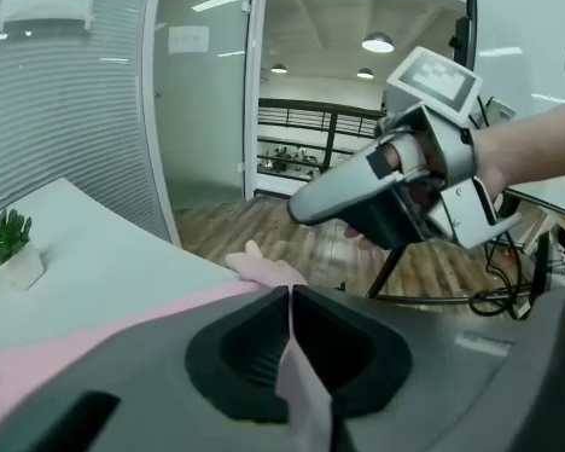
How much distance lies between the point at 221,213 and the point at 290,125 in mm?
1069

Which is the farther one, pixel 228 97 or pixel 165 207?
pixel 228 97

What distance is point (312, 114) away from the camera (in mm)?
1543

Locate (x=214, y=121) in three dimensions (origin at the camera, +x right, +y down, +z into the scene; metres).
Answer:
(-0.546, -0.808, 1.236)

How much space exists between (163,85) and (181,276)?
1489 mm

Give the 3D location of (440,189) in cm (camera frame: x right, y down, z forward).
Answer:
(11.2, -2.2, 10.3)

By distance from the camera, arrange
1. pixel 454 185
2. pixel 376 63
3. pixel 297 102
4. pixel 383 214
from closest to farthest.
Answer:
pixel 454 185 < pixel 383 214 < pixel 297 102 < pixel 376 63

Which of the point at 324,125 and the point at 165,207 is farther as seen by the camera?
the point at 324,125

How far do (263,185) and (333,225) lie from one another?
2.788 feet

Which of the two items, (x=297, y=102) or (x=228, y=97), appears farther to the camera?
(x=297, y=102)

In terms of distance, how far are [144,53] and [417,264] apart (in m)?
2.04

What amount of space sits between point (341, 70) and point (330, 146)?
3877 mm

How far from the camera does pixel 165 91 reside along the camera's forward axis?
37.87 inches

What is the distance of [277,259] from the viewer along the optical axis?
4.037ft

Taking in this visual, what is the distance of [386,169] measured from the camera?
0.350 ft

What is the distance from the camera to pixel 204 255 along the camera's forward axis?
3.883 ft

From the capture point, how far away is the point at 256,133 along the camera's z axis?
1.55m

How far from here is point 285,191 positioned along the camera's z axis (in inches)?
73.17

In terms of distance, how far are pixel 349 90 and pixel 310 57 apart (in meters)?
1.33

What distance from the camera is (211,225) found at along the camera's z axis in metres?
1.45

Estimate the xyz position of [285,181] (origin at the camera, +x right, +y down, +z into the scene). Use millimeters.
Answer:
(33, -480, 1941)

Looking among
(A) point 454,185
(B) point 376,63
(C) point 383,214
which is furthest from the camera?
(B) point 376,63

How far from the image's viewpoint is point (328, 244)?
138.7 cm
